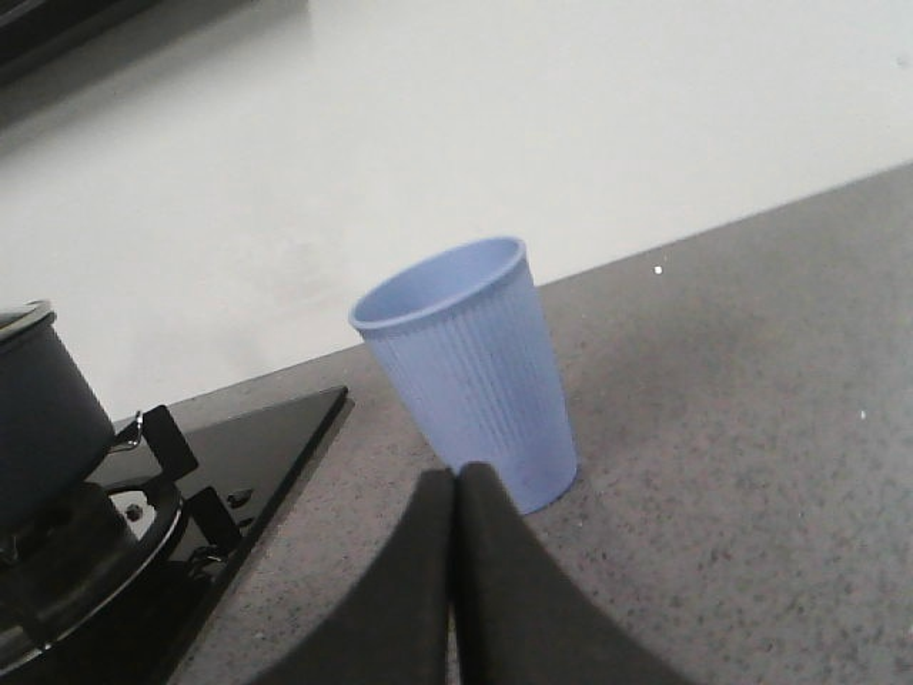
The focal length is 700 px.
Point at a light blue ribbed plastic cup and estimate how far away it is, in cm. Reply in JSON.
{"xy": [454, 328], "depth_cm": 25.9}
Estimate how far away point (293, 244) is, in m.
0.60
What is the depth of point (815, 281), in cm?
40.0
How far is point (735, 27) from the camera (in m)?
0.49
